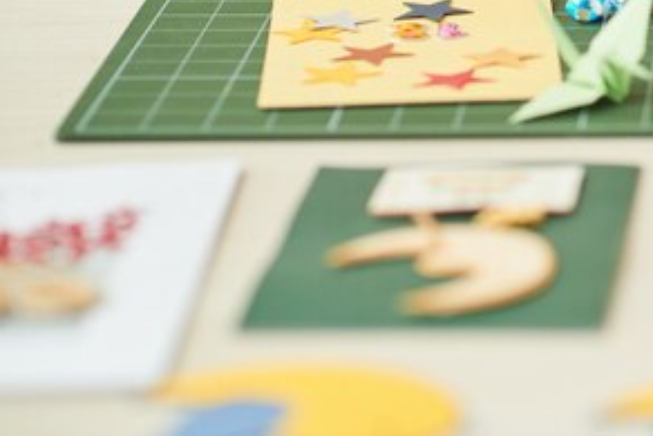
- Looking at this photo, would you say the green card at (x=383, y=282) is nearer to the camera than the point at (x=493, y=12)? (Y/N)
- Y
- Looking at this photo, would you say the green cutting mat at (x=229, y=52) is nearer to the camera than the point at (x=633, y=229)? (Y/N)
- N
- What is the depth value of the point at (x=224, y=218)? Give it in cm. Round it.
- The camera is 104 centimeters from the point at (x=224, y=218).
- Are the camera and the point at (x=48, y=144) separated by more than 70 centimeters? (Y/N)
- Y
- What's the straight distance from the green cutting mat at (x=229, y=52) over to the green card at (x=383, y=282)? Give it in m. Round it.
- The distance is about 0.25 meters.
